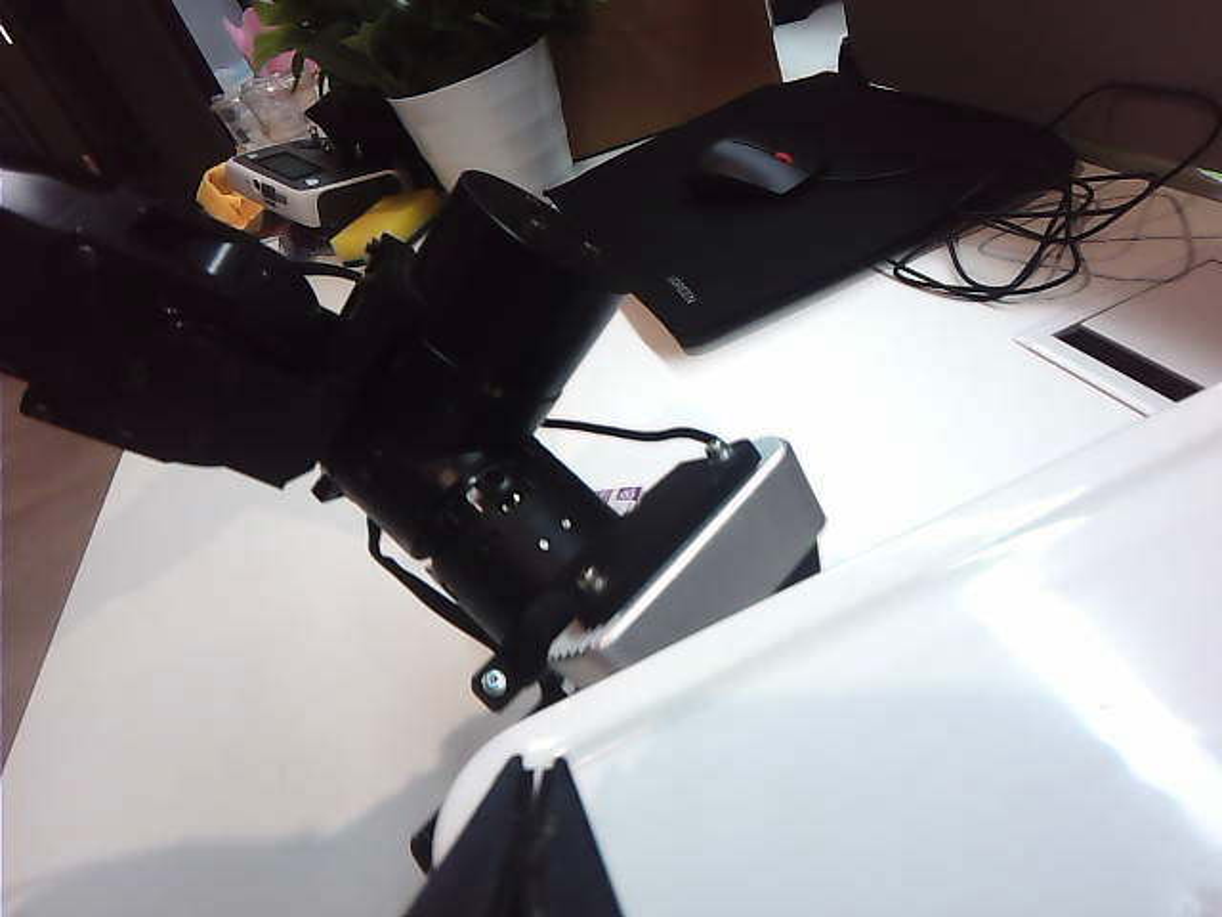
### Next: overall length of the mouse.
93 mm

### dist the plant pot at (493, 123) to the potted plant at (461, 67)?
53 mm

